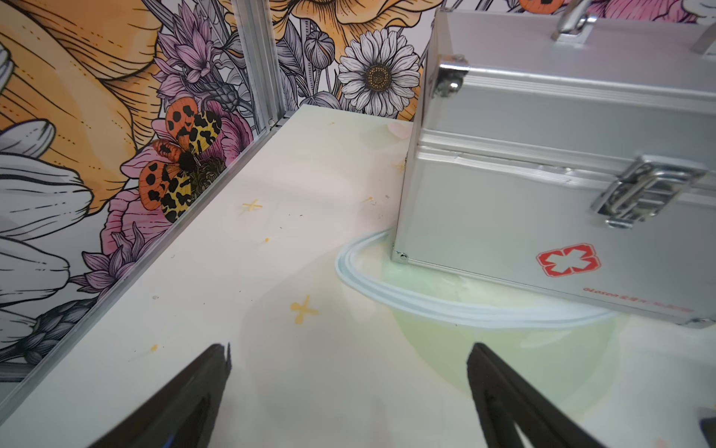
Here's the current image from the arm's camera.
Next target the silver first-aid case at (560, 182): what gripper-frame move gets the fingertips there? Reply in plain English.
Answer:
119 mm right, 40 mm up and 72 mm forward from the fingertips.
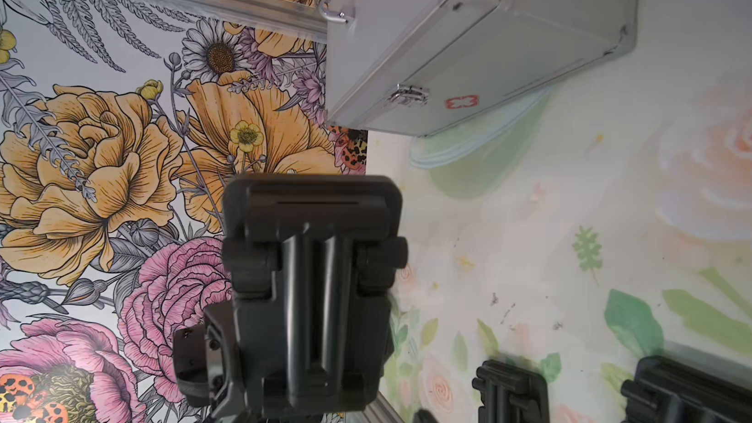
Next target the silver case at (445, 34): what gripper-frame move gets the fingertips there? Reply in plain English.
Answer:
77 mm right, 115 mm up and 191 mm forward from the fingertips.
